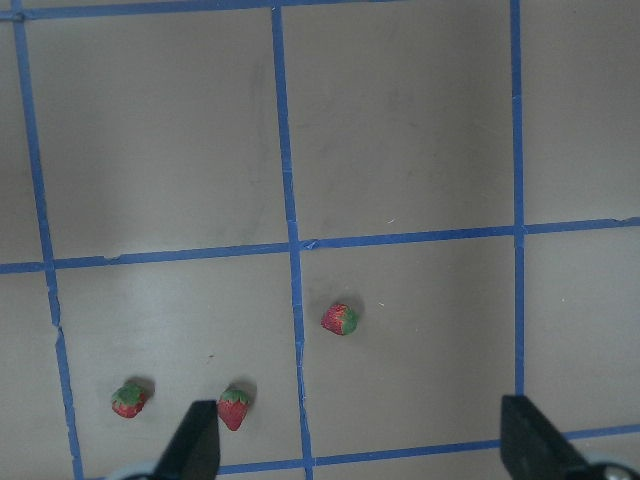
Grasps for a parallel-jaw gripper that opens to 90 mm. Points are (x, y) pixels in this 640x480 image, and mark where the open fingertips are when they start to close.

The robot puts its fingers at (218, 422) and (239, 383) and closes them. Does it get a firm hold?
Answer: Yes

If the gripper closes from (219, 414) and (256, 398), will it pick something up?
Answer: Yes

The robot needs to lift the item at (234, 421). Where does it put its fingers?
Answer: [[215, 409], [260, 401]]

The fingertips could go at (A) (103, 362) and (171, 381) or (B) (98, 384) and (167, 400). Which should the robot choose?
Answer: B

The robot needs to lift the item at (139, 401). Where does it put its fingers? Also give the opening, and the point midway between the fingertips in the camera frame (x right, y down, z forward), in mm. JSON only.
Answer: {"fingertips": [[120, 424], [141, 367]], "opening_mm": 64, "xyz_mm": [-190, 155, 462]}

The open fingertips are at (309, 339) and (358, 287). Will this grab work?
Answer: Yes

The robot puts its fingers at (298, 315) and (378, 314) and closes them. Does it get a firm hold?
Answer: Yes

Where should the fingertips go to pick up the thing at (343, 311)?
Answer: [[311, 326], [364, 308]]

